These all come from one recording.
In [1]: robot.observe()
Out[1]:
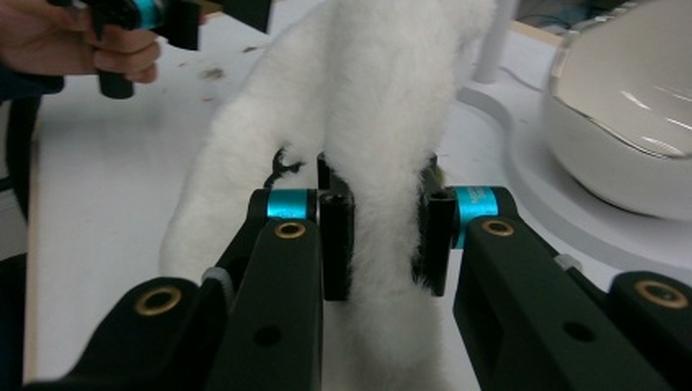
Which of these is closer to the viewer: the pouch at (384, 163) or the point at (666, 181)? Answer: The pouch at (384, 163).
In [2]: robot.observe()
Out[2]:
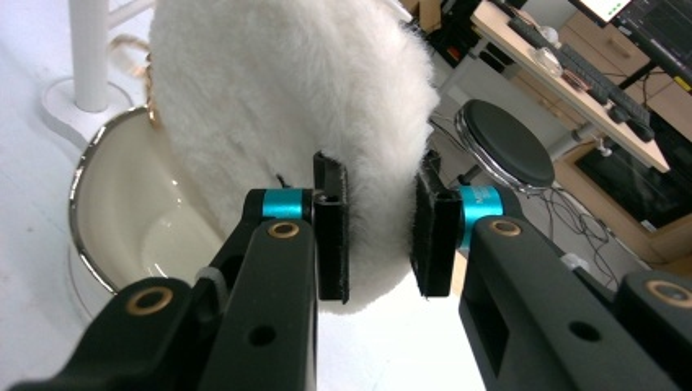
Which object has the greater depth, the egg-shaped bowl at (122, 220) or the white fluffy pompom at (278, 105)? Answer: The egg-shaped bowl.
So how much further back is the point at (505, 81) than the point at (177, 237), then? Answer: About 140.5 cm.
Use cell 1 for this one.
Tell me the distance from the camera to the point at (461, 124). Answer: About 29.9 cm.
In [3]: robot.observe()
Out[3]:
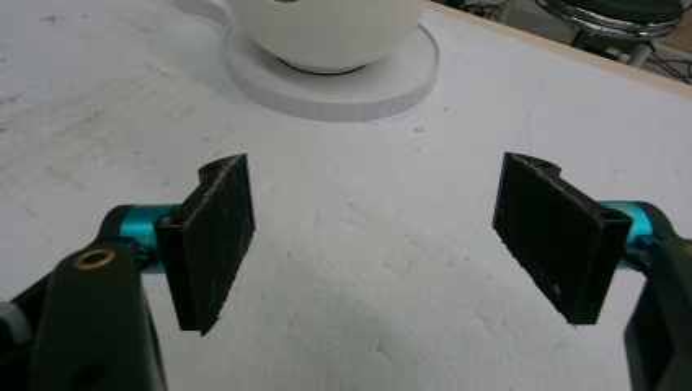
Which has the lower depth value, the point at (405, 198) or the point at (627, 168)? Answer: The point at (405, 198).
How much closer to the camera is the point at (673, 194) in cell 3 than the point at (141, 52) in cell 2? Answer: 12.4 cm.
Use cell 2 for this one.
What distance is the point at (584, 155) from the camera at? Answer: About 220.5 cm.
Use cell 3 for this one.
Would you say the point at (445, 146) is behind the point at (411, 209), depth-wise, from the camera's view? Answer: Yes.
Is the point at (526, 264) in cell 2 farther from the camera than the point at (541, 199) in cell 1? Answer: No.
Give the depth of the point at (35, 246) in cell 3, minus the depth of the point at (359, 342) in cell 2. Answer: -11.2 cm.
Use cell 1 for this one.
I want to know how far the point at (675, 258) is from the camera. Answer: About 18.5 cm.
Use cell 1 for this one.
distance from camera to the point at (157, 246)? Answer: About 22.4 cm.
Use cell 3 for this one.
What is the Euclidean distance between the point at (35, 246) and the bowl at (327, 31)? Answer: About 17.8 cm.
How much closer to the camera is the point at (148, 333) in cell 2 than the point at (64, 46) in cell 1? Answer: 21.6 cm.
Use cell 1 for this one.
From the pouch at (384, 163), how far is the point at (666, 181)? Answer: About 15.4 cm.
